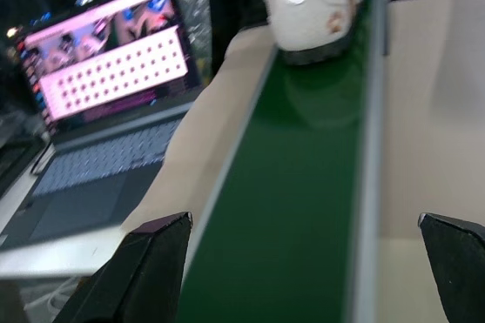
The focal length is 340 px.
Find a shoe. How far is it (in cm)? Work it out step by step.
Pixel: (312, 29)
Edges: (272, 31), (353, 31)
Size in pixels = 353 - 272 = 81 px
Physical size ≈ 6.2 cm
Distance = focal length · physical size / size in pixels = 340 · 6.2 / 81 = 26.0 cm
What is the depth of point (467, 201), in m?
0.225
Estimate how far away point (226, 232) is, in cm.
17.8
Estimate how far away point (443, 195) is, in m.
0.234
